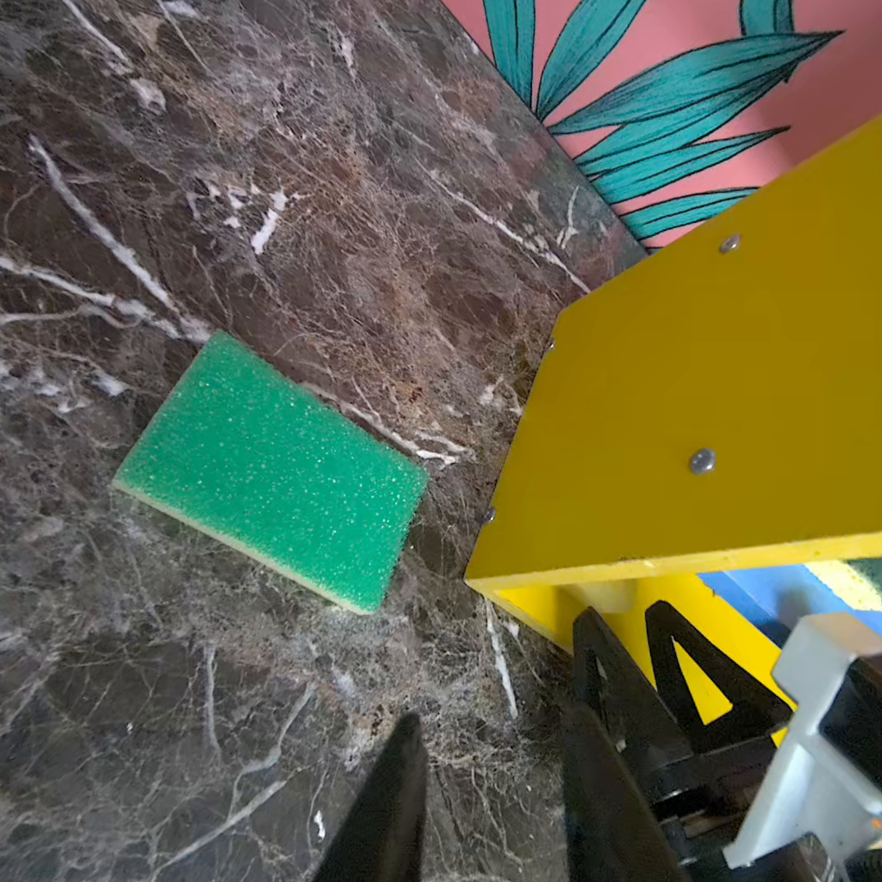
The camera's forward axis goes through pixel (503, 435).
Q: Report x, y, z in mm for the green sponge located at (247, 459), relative to the camera, with axes x right, y down, z forward.
A: (-99, 13, 225)
